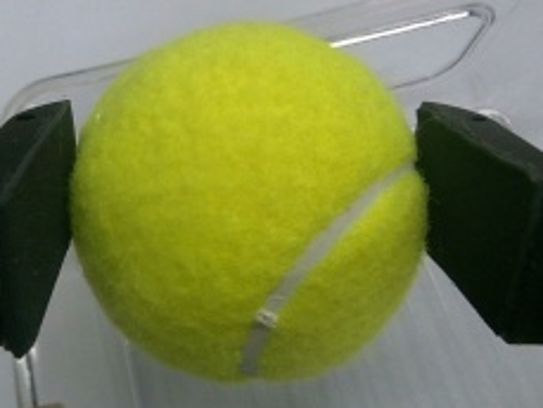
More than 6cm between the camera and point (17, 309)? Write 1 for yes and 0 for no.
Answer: 1
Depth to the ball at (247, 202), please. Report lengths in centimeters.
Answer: 6.5cm
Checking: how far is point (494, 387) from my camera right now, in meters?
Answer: 0.163m
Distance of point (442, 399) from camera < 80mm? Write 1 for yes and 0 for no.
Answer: 0
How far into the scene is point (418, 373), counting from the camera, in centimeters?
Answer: 16.2cm
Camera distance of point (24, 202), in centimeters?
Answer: 7.5cm
